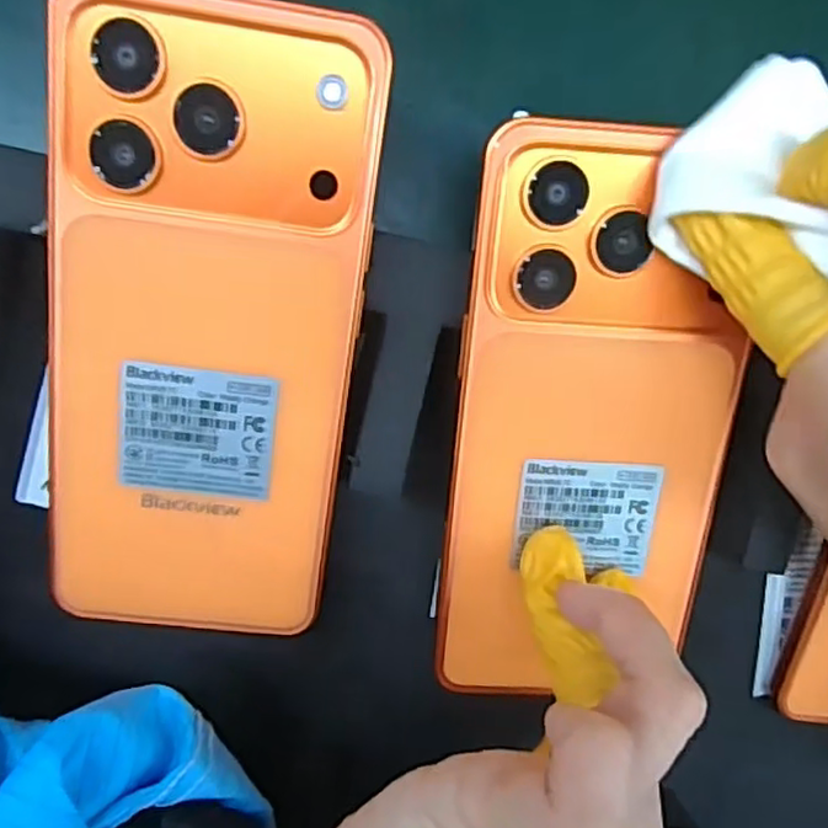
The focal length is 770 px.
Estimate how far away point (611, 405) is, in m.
0.21
